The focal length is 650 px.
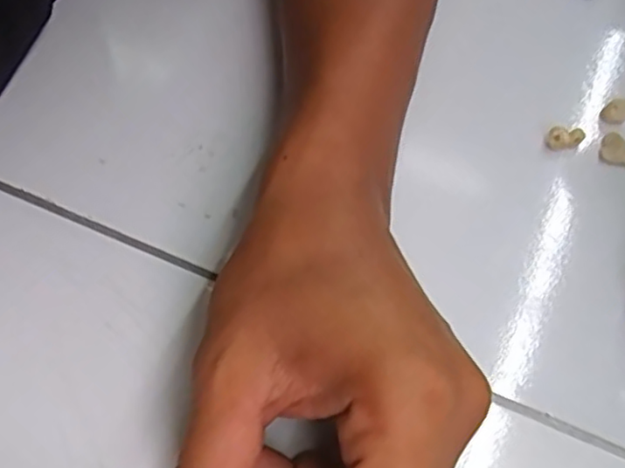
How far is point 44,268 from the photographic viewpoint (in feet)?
0.902

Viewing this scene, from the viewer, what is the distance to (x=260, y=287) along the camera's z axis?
201 mm

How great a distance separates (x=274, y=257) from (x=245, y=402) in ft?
0.149

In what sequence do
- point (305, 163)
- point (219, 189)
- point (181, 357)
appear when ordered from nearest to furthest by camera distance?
1. point (305, 163)
2. point (181, 357)
3. point (219, 189)

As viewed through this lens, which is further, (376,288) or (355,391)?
(376,288)

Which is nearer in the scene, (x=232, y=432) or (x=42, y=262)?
(x=232, y=432)

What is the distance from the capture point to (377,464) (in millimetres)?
166

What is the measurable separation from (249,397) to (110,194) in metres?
0.143

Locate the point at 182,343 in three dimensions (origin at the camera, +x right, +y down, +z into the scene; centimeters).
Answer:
(-5.2, 4.4, 25.7)

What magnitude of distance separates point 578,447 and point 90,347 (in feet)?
0.630

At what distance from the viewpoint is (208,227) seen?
0.938 feet

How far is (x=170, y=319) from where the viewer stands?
0.862 ft

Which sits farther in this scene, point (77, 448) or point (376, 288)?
point (77, 448)

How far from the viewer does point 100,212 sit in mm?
289

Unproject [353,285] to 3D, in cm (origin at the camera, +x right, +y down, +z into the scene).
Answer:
(1.2, 1.6, 19.3)

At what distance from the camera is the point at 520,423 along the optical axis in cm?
24.5

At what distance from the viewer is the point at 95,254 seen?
27.8 cm

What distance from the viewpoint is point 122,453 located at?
23.3 cm

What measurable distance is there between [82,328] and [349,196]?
0.400ft

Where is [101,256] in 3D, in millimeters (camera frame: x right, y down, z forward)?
(-90, 10, 277)

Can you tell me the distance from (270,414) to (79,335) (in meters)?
0.103

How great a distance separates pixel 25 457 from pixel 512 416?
18.2cm

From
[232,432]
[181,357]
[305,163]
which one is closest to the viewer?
[232,432]
